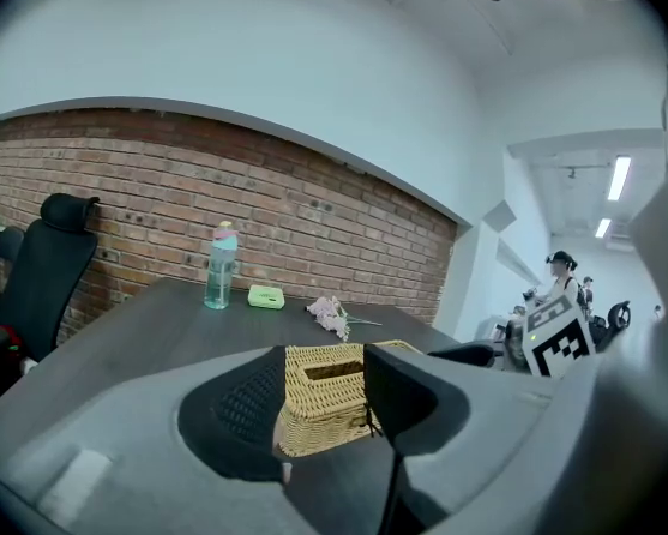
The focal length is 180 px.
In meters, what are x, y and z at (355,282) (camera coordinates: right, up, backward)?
(0.115, -0.081, -0.962)

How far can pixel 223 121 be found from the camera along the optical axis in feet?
1.84

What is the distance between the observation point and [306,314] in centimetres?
66.9

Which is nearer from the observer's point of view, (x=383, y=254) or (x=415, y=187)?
(x=415, y=187)

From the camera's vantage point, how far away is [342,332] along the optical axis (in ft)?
1.80

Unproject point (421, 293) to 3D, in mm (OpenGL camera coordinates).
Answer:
(615, -186, -1201)

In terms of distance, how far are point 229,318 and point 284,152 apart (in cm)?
69.7

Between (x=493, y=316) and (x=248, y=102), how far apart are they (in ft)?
8.23

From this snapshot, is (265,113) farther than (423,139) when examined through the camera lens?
No

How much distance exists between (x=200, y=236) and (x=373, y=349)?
2.601 feet

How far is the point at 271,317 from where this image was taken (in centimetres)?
57.6

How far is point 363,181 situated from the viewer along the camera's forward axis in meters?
0.87

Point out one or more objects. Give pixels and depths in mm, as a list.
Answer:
- box (324, 396): 196 mm

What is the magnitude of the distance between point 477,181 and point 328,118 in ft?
4.04

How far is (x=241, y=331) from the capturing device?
443 mm

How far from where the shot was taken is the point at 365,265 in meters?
0.97

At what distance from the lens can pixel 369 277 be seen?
3.261ft
